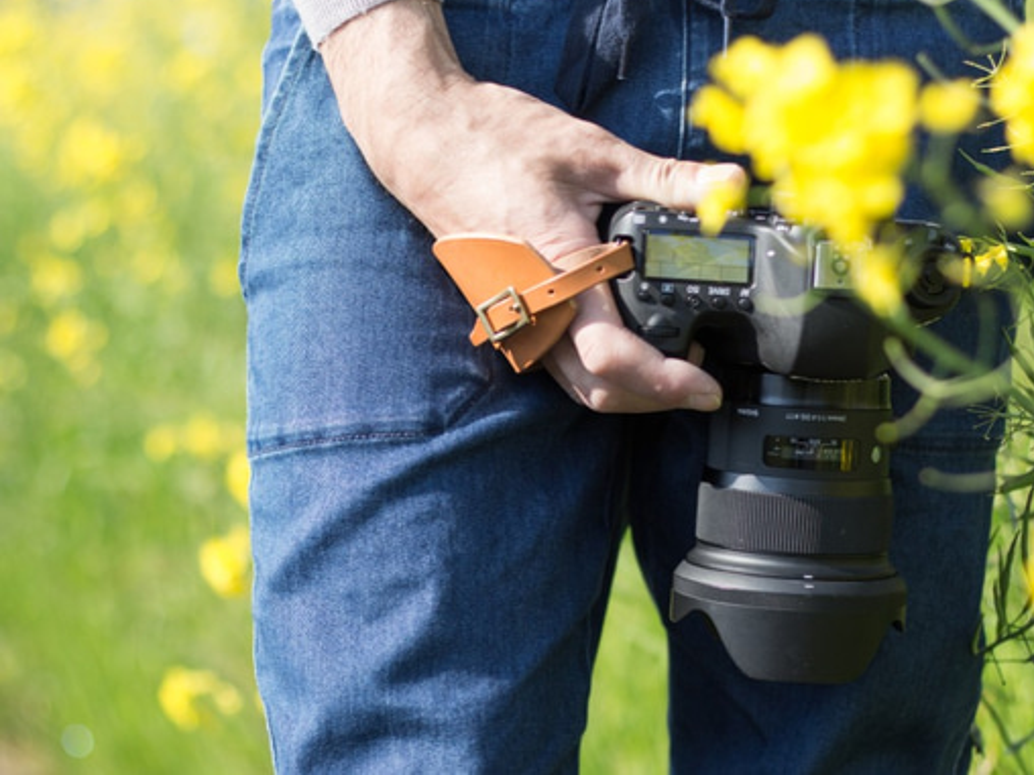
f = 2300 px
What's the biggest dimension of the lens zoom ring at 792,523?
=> around 0.083 metres
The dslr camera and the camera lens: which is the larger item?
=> the dslr camera
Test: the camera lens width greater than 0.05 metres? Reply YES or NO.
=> YES
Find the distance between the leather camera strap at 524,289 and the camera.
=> around 0.970 metres
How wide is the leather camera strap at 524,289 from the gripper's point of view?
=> around 0.054 metres
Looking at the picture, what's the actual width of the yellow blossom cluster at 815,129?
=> around 0.068 metres
